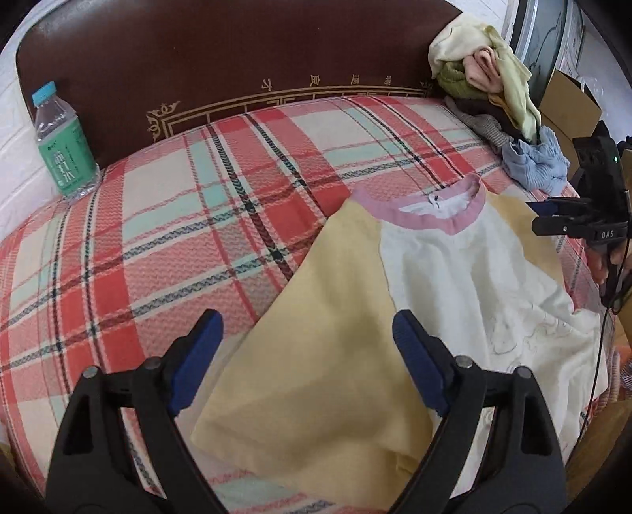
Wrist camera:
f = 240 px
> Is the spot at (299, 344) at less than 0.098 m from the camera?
no
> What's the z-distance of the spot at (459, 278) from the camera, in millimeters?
161 mm
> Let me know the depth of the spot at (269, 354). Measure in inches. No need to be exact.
5 in
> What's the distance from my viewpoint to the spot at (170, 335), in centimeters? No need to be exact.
12 cm
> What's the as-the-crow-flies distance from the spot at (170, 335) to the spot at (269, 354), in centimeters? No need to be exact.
6 cm
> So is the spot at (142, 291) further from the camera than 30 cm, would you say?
no
